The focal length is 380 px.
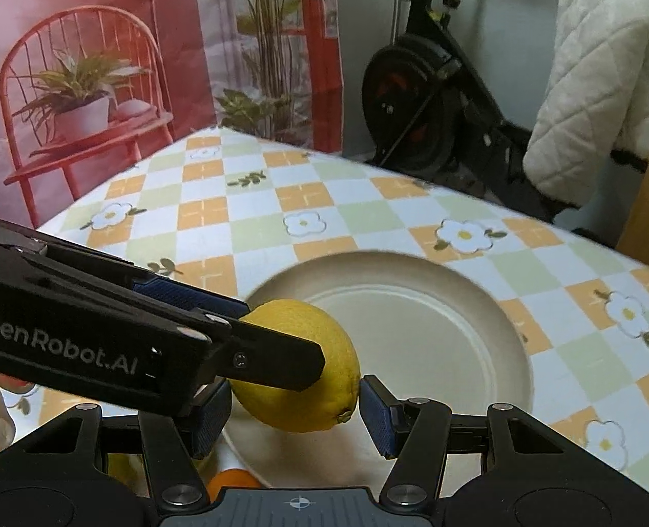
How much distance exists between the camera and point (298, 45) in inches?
36.59

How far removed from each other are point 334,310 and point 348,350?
0.12 metres

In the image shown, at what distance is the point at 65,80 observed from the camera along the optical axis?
66.4cm

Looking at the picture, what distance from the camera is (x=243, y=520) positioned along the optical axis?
47 mm

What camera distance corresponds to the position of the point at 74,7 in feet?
1.88

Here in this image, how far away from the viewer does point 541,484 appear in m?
0.05

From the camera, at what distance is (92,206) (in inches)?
16.93

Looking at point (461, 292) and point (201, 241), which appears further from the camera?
point (201, 241)

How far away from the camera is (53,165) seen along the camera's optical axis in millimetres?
755

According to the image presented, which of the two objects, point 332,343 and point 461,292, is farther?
point 461,292

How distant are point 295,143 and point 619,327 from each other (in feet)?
3.27

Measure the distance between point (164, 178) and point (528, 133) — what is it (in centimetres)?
83.8

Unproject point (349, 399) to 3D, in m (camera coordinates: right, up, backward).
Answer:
(0.011, -0.057, -0.154)

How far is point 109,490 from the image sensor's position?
1.88 inches

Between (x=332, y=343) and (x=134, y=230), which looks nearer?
(x=332, y=343)

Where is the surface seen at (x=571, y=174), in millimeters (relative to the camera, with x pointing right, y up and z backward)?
(468, 176, -598)

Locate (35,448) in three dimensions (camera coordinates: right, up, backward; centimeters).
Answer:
(-5.8, -3.7, -5.4)

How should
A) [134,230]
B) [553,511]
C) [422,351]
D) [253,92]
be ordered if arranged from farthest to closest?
[253,92], [134,230], [422,351], [553,511]

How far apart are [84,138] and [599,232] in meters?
1.45

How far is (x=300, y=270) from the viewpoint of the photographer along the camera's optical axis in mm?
283

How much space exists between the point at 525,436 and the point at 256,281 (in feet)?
0.85

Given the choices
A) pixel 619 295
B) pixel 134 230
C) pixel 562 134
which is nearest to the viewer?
pixel 619 295

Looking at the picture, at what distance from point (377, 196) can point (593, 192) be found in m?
0.54
